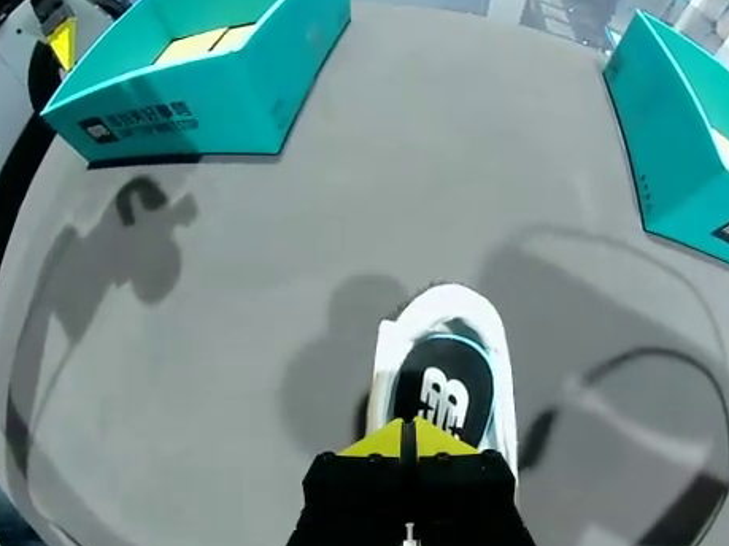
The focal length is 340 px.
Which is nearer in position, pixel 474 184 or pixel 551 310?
pixel 551 310

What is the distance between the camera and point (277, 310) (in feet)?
0.929

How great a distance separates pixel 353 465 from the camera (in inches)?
2.99

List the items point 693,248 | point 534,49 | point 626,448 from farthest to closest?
point 534,49 → point 693,248 → point 626,448

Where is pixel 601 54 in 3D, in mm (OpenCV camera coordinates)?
(382, -392, 379)

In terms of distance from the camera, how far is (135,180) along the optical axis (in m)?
0.355

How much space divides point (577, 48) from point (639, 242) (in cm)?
36.6

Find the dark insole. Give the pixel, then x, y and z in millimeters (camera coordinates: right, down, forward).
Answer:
(443, 392), at (45, 69, 183)

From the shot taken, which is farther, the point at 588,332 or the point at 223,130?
the point at 223,130

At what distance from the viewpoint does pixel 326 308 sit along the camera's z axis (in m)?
0.280

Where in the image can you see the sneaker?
(443, 351)

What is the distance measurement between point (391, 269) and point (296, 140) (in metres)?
0.180

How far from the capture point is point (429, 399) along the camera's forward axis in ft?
0.611

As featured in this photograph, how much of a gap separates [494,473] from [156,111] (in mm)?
394

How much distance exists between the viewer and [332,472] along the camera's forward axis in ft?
0.242

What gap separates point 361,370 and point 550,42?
556 millimetres

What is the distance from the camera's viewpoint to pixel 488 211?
296 millimetres

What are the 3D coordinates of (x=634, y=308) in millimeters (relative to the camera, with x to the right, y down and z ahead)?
(264, 31, 253)

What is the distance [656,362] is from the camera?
0.763 feet
